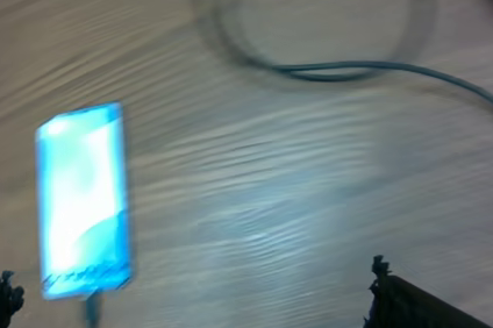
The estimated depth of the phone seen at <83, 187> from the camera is 32.9 centimeters.
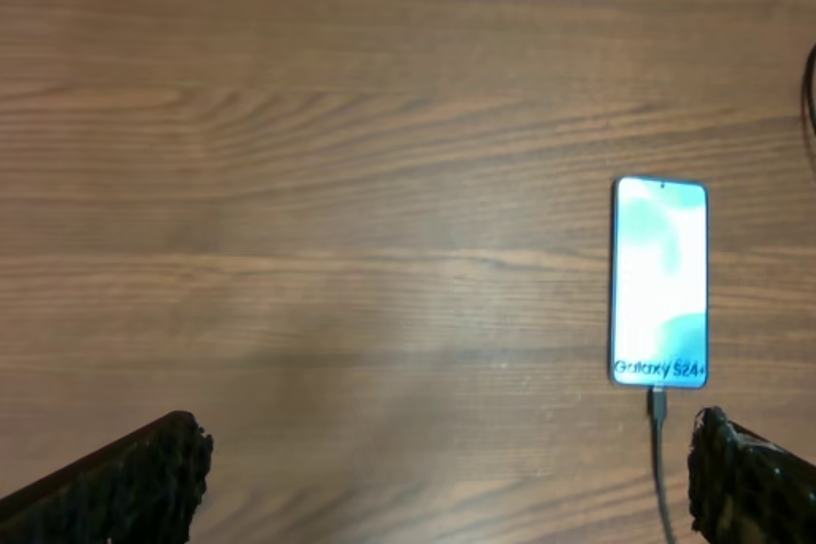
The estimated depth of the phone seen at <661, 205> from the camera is 39.9 centimeters.
